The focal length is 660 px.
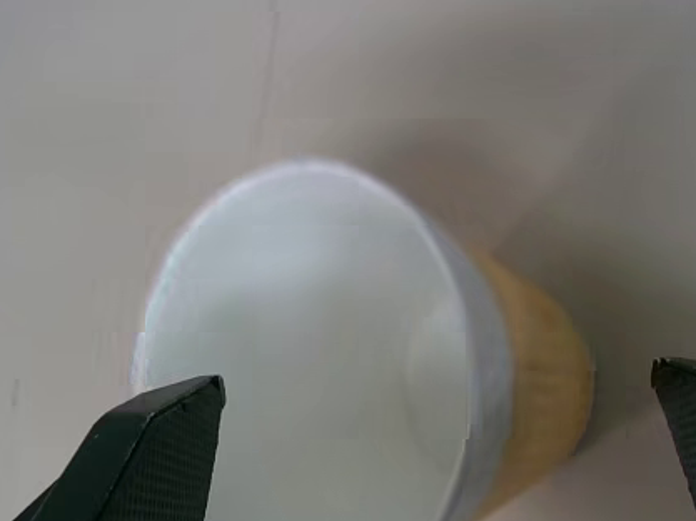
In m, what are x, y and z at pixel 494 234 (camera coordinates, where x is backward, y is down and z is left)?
(-0.187, -0.007, -0.042)

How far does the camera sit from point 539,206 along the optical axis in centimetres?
18.0

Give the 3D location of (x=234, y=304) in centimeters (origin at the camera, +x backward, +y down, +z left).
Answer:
(-13.5, 0.9, 2.3)

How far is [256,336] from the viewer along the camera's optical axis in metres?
0.138

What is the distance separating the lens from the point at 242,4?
271 mm

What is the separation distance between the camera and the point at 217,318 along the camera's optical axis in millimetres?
136

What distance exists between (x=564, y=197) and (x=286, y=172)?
3.46 inches

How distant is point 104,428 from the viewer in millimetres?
76

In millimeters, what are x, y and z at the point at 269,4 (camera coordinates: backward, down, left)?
(-261, -99, 30)

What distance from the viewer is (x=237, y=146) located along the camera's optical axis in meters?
0.263

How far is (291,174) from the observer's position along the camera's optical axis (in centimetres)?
12.2

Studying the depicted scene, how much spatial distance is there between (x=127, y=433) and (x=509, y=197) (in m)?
0.138

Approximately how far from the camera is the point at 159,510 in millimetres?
74

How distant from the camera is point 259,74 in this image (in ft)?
0.853
